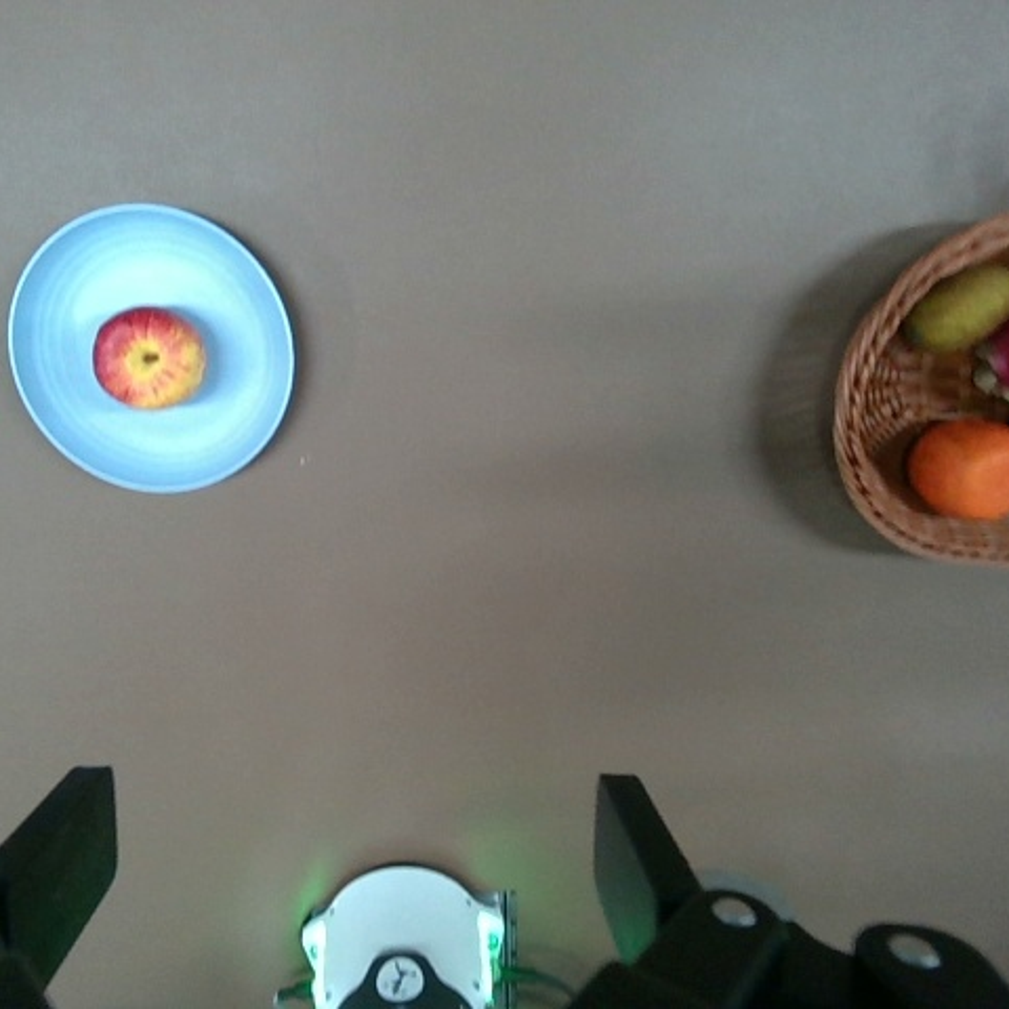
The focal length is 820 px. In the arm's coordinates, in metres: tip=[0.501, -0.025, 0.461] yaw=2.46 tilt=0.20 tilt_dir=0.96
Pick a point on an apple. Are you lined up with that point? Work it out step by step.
Apple: pixel (146, 347)
Where the gripper would land: (384, 419)
Offset right in the picture ≈ -0.152 m
Offset up in the picture ≈ 0.062 m
Picture right, in the arm's axes = (cos(yaw), sin(yaw)) = (cos(2.46), sin(2.46)) = (-0.777, 0.630)
Picture up, in the arm's axes = (-sin(yaw), cos(yaw)) = (-0.630, -0.777)
Move = offset right × picture right + offset up × picture up = -0.152 × (-0.777, 0.630) + 0.062 × (-0.630, -0.777) = (0.079, -0.144) m
Target = tip + move = (0.501, -0.025) + (0.079, -0.144) = (0.580, -0.169) m
Length of the move = √(0.079² + (-0.144)²) = 0.164 m
Lined up (within 0.02 m)? 0.164 ≥ 0.02, so no
